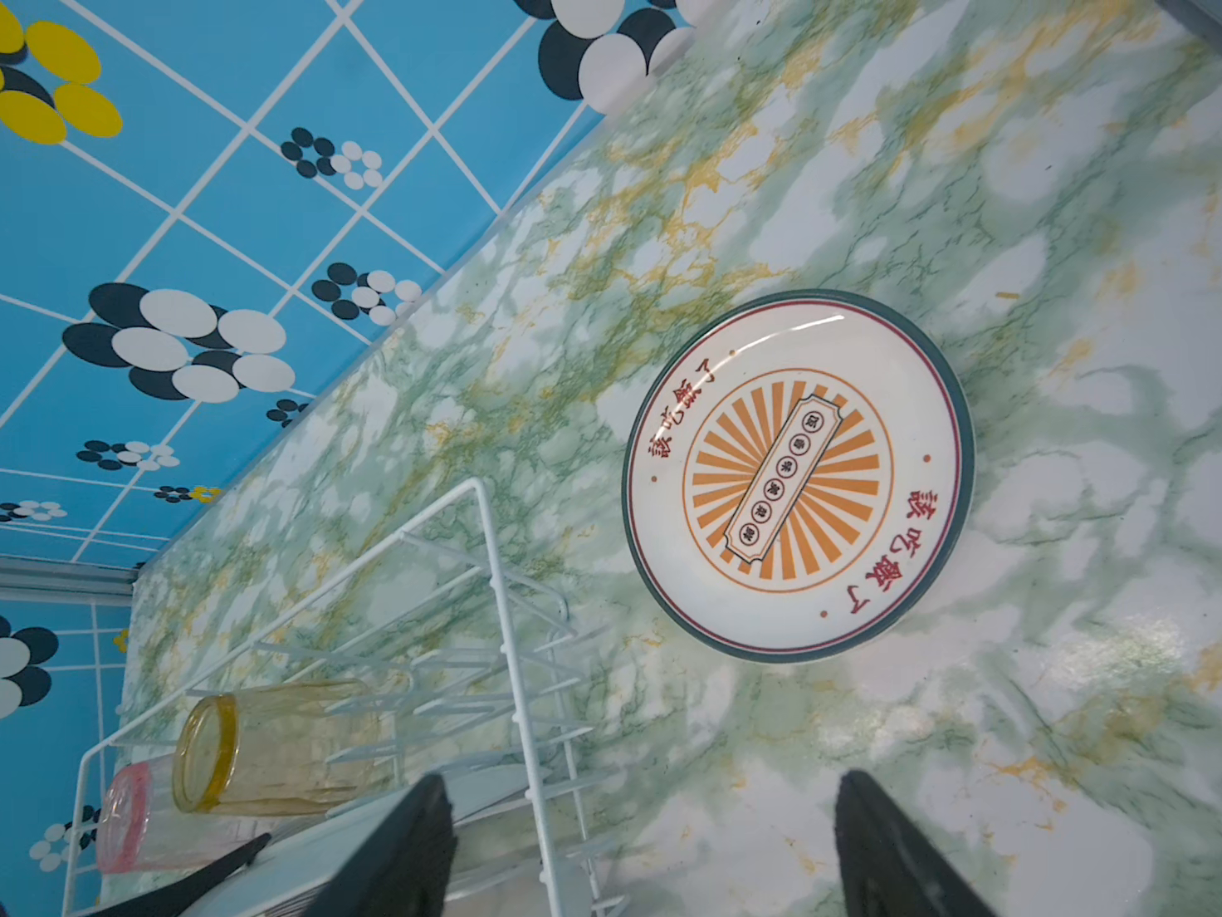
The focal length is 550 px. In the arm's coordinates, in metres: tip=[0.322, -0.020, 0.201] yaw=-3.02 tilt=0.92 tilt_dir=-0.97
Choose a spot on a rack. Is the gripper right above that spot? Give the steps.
Rack: at (460, 662)
Spot straight below the gripper: (856, 725)
Gap right in the picture ~ -0.257 m
Gap up in the picture ~ 0.029 m
Picture right, in the arm's axes = (cos(yaw), sin(yaw)) = (cos(-3.02), sin(-3.02)) = (-0.993, -0.121)
Picture up, in the arm's axes = (-sin(yaw), cos(yaw)) = (0.121, -0.993)
Move = gap right * picture right + gap up * picture up = -0.257 * (-0.993, -0.121) + 0.029 * (0.121, -0.993) = (0.259, 0.002) m
Target = tip + move = (0.322, -0.020) + (0.259, 0.002) = (0.581, -0.018) m
Length of the move = sqrt(0.259**2 + 0.002**2) = 0.259 m
Lined up (within 0.02 m)? 0.259 >= 0.02, so no
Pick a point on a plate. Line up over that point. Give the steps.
Plate: at (798, 468)
Spot straight below the gripper: (856, 725)
Gap right in the picture ~ -0.012 m
Gap up in the picture ~ 0.113 m
Picture right, in the arm's axes = (cos(yaw), sin(yaw)) = (cos(-3.02), sin(-3.02)) = (-0.993, -0.121)
Picture up, in the arm's axes = (-sin(yaw), cos(yaw)) = (0.121, -0.993)
Move = gap right * picture right + gap up * picture up = -0.012 * (-0.993, -0.121) + 0.113 * (0.121, -0.993) = (0.026, -0.111) m
Target = tip + move = (0.322, -0.020) + (0.026, -0.111) = (0.348, -0.131) m
Length of the move = sqrt(0.026**2 + (-0.111)**2) = 0.114 m
Lined up to begin with (within 0.02 m)? 0.114 >= 0.02, so no
